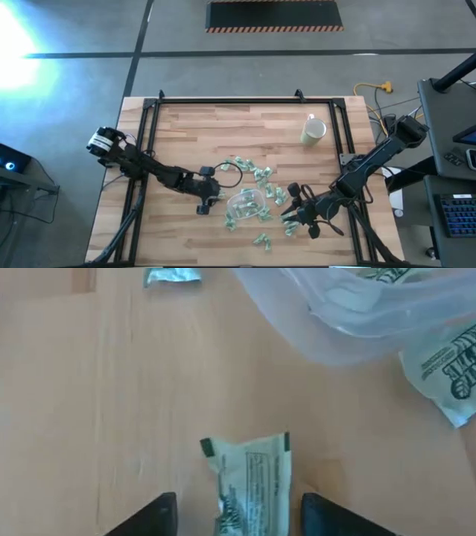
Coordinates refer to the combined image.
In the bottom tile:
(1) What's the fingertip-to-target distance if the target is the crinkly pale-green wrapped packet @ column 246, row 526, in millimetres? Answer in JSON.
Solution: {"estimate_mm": 10}
